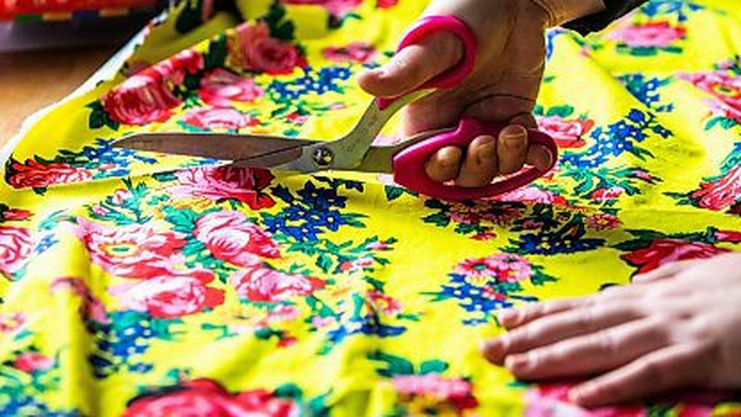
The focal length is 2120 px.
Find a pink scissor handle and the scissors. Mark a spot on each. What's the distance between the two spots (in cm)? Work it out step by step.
Pink scissor handle: pixel (462, 139), depth ≈ 100.0 cm
Scissors: pixel (366, 134), depth ≈ 101.1 cm
Difference in the image plane ≈ 4.5 cm
Depth difference = 101.1 - 100.0 = 1.1 cm
Distance = sqrt(difference in the image plane^2 + depth difference^2) = sqrt(4.5^2 + 1.1^2) = 4.6 cm
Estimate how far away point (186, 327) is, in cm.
92.3
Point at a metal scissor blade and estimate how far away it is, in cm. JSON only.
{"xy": [211, 145], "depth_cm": 102.4}
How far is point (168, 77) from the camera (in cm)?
113.5
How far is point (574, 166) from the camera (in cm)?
106.7
